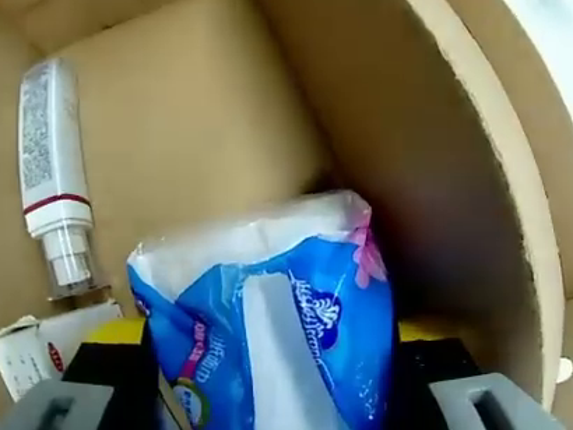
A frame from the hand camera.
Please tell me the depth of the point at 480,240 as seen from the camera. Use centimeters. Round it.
Looks like 7 centimeters.
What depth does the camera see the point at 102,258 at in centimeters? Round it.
Roughly 12 centimeters from the viewpoint.
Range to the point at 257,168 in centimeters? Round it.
The camera is 13 centimeters from the point at 257,168.
